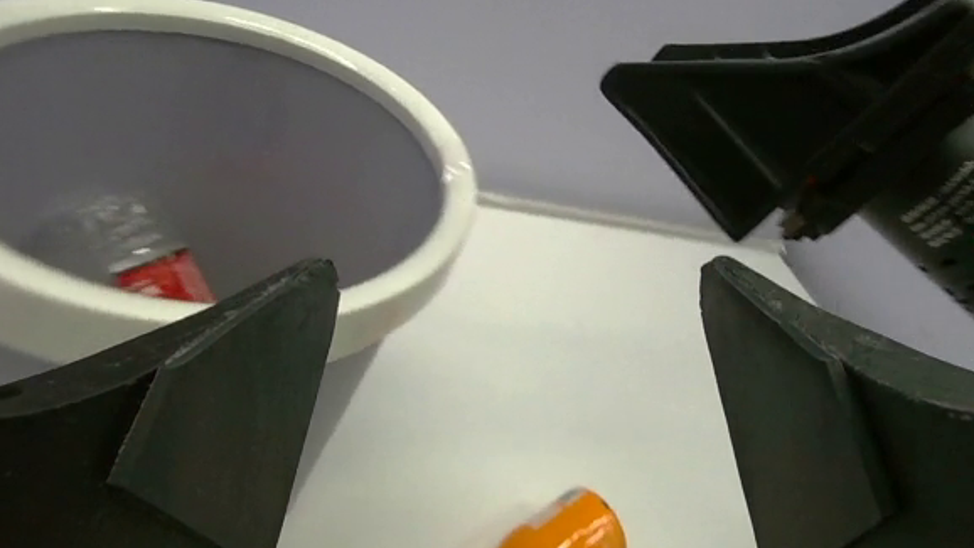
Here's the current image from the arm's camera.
Measure how far the orange bottle is from the gripper's fingertips.

Approx. 0.375 m.

Would the red label remain out ahead of the end effector after it moves 0.05 m forward?

Yes.

sideways offset the red label vs gripper

Left 0.214 m.

